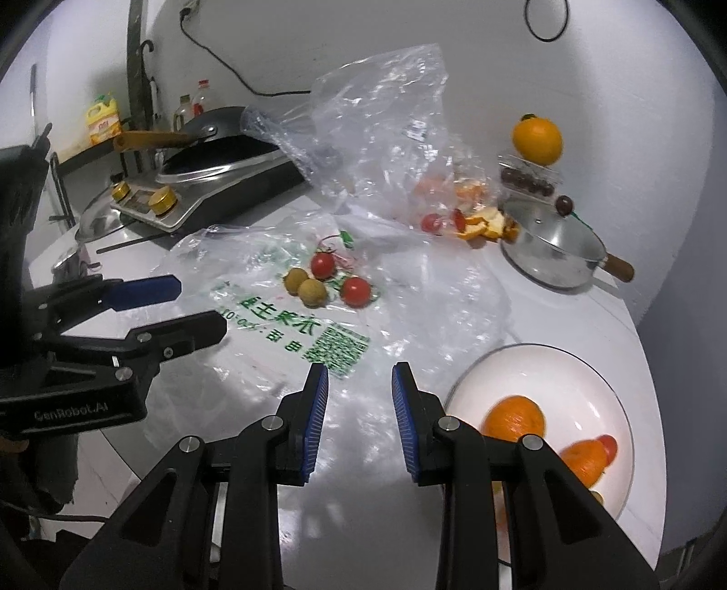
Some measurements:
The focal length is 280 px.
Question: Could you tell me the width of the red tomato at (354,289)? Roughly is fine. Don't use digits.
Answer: three centimetres

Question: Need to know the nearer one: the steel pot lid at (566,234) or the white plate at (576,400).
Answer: the white plate

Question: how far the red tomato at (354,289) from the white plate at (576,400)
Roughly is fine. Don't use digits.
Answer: twenty-three centimetres

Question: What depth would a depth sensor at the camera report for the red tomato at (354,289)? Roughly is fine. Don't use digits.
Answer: twenty-six centimetres

